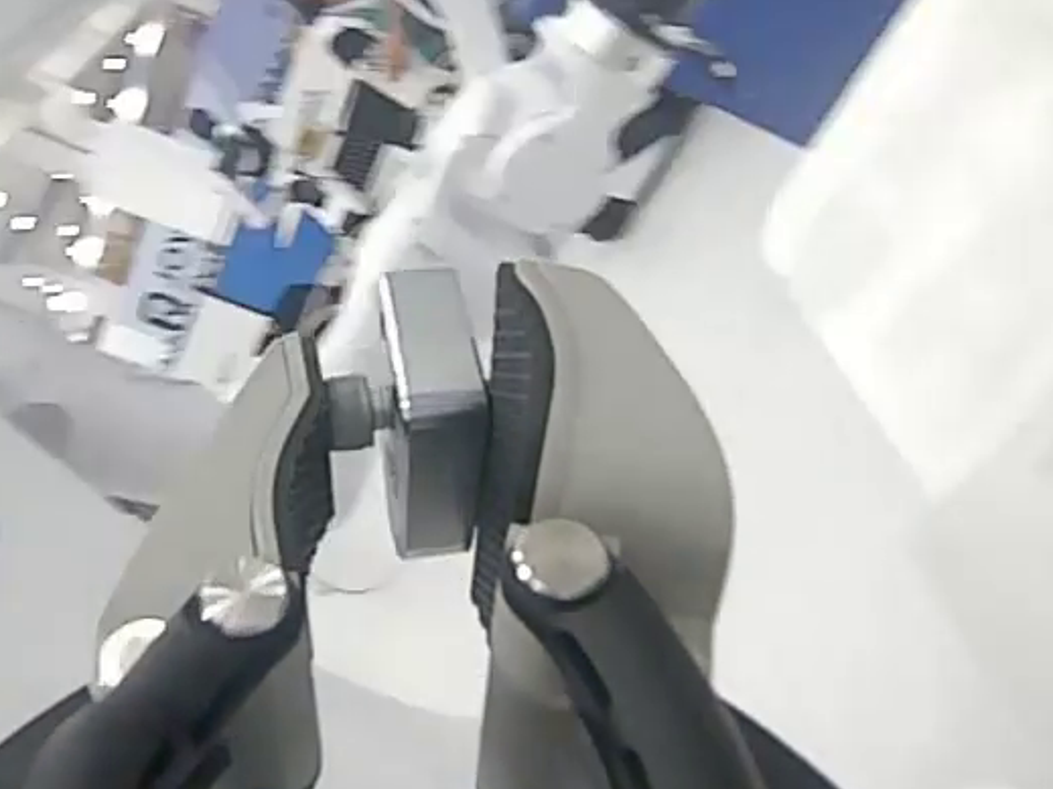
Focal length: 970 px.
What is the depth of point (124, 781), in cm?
7.2
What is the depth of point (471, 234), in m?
0.632
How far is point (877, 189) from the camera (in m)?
0.662
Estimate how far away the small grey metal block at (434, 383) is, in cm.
12.9
